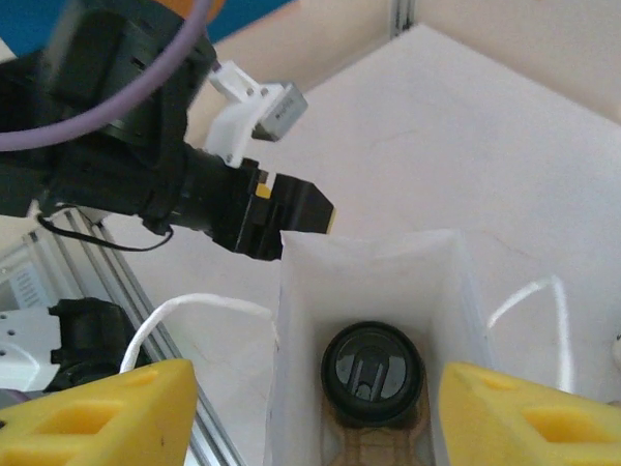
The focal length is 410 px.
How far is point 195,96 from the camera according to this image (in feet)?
0.75

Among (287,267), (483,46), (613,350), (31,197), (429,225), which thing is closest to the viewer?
(31,197)

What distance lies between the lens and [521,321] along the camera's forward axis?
475 millimetres

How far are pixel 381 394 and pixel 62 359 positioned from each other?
0.919ft

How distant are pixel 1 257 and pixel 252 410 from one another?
465 millimetres

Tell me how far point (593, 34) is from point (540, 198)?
257 millimetres

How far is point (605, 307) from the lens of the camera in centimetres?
47.1

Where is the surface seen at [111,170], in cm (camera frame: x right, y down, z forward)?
(-11.3, -3.6, 23.1)

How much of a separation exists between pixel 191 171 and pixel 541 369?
0.42m

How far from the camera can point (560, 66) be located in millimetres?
648

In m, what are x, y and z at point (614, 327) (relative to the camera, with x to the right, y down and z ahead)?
(0.347, 0.108, 0.458)

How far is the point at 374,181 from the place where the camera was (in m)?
0.61

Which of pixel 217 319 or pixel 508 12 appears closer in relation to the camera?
pixel 217 319

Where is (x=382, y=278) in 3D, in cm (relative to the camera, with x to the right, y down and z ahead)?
(5.3, 3.3, 29.9)

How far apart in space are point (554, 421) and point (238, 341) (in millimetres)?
466

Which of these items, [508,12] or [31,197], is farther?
[508,12]

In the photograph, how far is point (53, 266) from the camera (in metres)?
0.60

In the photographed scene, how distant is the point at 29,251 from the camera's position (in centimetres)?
61.8

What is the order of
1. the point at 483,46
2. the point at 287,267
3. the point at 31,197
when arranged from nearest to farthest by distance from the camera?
the point at 31,197
the point at 287,267
the point at 483,46

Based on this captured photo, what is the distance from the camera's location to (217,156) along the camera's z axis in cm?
28.6

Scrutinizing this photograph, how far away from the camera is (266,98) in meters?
0.28

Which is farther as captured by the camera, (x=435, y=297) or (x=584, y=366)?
(x=584, y=366)

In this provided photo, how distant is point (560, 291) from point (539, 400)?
1.616 ft
